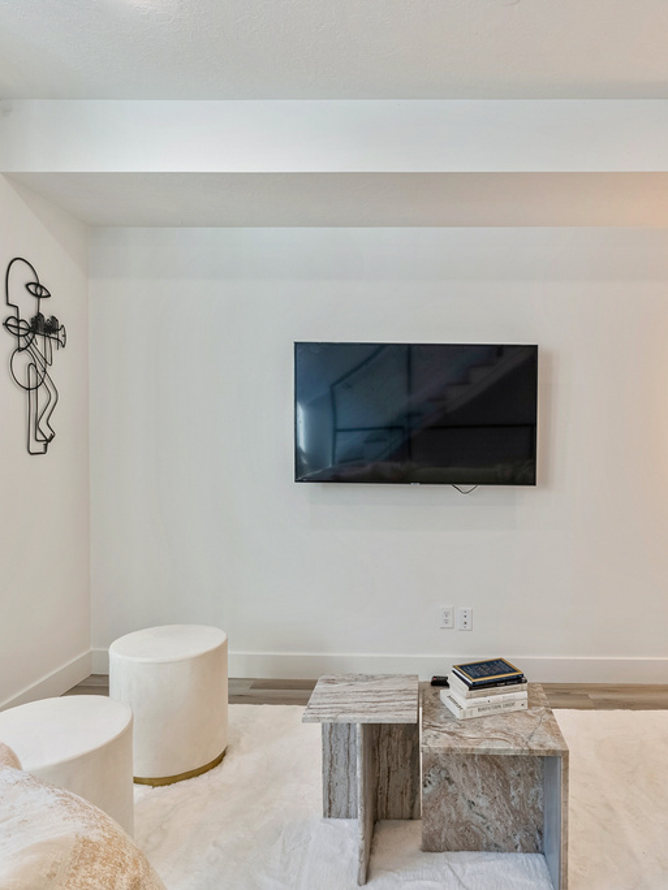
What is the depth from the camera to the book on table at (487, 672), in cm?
203.1
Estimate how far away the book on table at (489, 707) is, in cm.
199.9
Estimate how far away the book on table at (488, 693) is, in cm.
200.0
